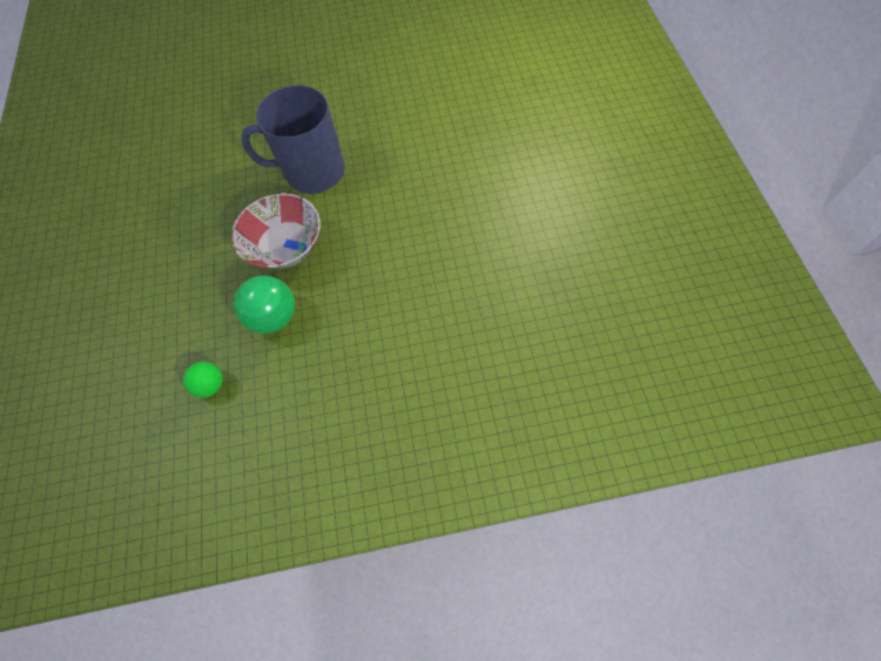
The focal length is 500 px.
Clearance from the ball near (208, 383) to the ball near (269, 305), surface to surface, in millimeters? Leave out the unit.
53
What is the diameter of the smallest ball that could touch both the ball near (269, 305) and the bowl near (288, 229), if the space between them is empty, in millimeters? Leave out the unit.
10
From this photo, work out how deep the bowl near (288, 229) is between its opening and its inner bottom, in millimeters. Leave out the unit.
46
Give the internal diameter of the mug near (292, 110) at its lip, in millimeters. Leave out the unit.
86
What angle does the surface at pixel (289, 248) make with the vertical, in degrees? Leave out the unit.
90
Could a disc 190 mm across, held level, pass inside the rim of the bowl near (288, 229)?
no
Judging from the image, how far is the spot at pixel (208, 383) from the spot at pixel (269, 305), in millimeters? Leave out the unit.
107
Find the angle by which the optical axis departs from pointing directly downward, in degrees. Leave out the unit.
25
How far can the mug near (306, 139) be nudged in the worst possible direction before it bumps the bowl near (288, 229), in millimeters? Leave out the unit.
41
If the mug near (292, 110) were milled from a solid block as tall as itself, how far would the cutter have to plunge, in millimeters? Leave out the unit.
97
